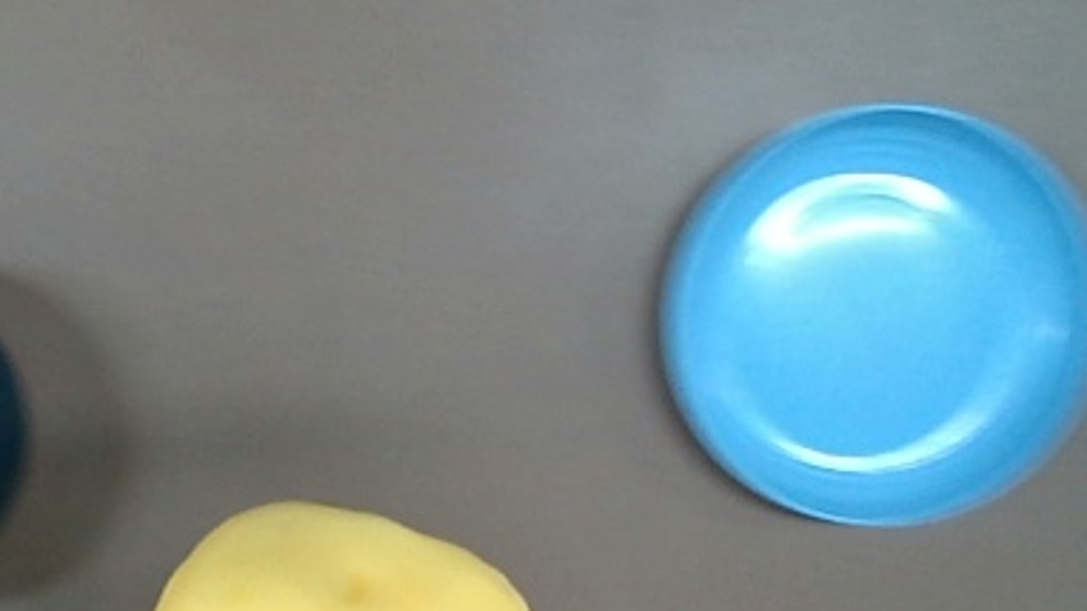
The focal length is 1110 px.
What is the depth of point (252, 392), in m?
0.563
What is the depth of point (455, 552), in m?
0.154
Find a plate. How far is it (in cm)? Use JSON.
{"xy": [888, 292], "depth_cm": 53.1}
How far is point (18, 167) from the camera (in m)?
0.558
